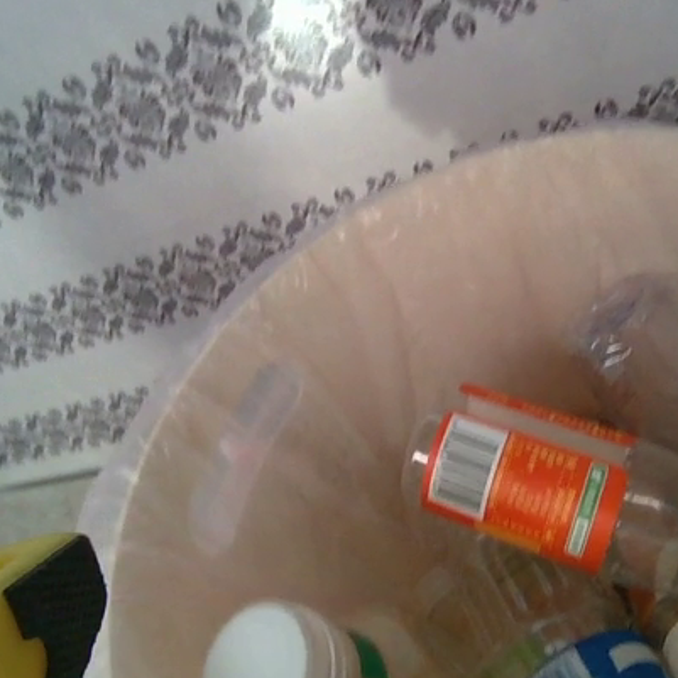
### If the camera image were flipped horizontally, on which side of the white-capped bottle at column 271, row 663 would the orange-labelled bottle at column 528, row 494 appear, right or left?
left

### If the image is read out row by row starting from the top, is the white-capped bottle at column 271, row 663 reached before the orange-labelled bottle at column 528, row 494?
no

